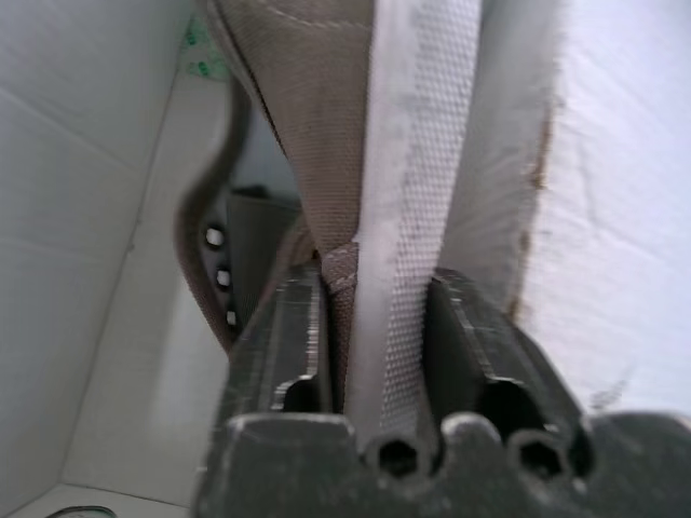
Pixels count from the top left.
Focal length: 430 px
### What depth does the camera see the surface at (392,219) at? Use centimetres.
7.6 cm

### What depth does the camera see the surface at (366,284) at? Use centimetres.
7.9 cm

### What depth does the camera see the surface at (484,351) at? Use centimetres.
6.5 cm

